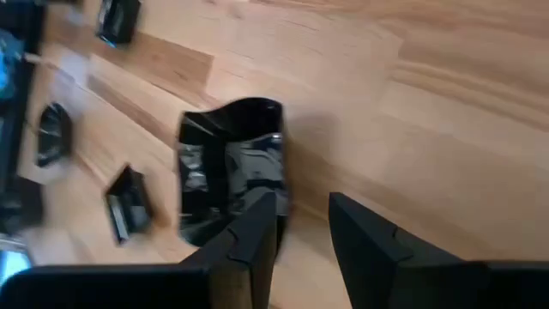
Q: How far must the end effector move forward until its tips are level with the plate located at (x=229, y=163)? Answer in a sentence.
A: The forward distance from the fingertips along the gripper's pointing direction to the plate located at (x=229, y=163) is 7.4 cm.
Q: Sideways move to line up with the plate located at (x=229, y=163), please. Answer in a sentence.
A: The left/right displacement of the plate located at (x=229, y=163) relative to the tool tip is 4.4 cm left.
